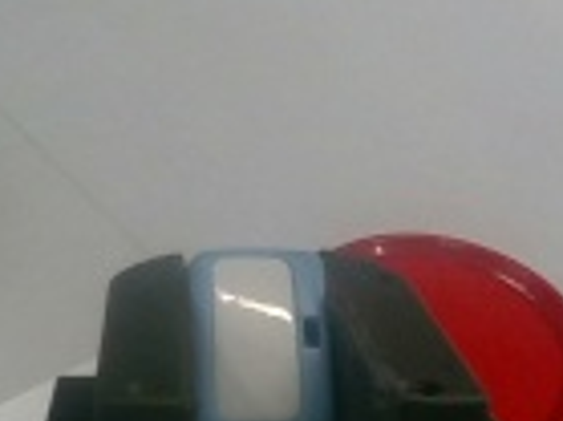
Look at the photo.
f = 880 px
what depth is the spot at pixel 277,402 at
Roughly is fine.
9 cm
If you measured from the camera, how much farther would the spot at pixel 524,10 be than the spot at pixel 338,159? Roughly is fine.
9 cm
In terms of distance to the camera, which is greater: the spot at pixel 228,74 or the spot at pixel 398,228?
the spot at pixel 228,74
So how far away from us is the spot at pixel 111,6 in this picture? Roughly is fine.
37 cm
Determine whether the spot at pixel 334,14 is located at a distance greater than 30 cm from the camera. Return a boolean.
true
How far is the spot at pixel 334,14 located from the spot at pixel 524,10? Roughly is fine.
8 cm
